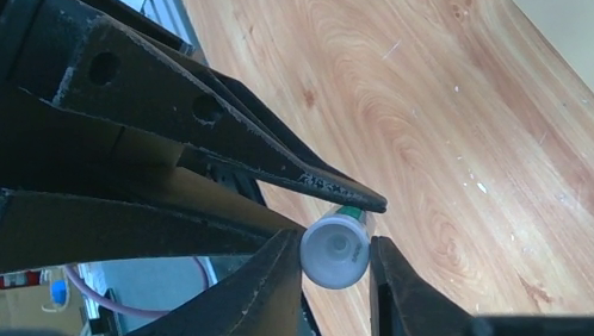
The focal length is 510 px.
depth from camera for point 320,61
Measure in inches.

18.2 in

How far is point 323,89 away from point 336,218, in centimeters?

32.9 cm

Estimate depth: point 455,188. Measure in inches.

13.4 in

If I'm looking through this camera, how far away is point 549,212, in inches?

11.3 in

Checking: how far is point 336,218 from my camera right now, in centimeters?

13.8 cm

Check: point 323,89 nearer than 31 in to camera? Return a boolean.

true

